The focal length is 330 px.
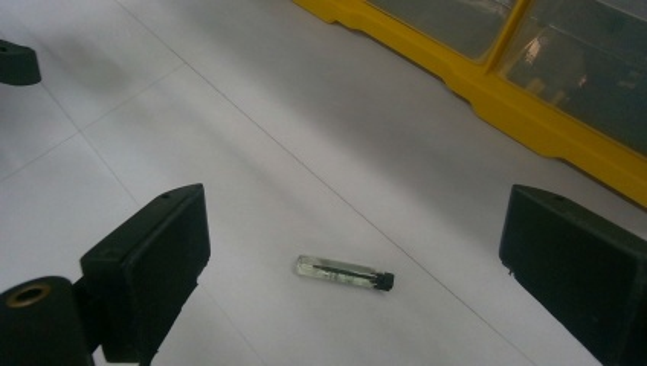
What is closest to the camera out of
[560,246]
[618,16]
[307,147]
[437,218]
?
[560,246]

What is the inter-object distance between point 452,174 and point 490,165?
0.083 feet

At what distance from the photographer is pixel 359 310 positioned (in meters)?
0.175

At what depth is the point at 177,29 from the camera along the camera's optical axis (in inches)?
11.12

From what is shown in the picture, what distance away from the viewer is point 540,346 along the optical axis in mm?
162

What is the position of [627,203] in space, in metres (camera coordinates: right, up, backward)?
(0.177, -0.012, -0.192)

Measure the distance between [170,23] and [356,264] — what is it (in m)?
0.258

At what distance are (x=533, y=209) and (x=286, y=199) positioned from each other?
0.145 metres

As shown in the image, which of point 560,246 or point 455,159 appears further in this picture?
point 455,159

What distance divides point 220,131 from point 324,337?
0.491ft

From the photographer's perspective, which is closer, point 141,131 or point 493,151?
point 493,151

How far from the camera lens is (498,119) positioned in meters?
0.213

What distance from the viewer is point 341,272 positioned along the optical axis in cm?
17.7

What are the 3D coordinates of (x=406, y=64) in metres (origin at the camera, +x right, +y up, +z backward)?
(0.063, 0.089, -0.250)

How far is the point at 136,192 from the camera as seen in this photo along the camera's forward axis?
21.3 centimetres

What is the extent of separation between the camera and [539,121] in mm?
192

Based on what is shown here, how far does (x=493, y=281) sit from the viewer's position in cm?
17.8

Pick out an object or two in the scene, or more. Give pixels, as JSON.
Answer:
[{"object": "tiny glass tube", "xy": [344, 272]}]
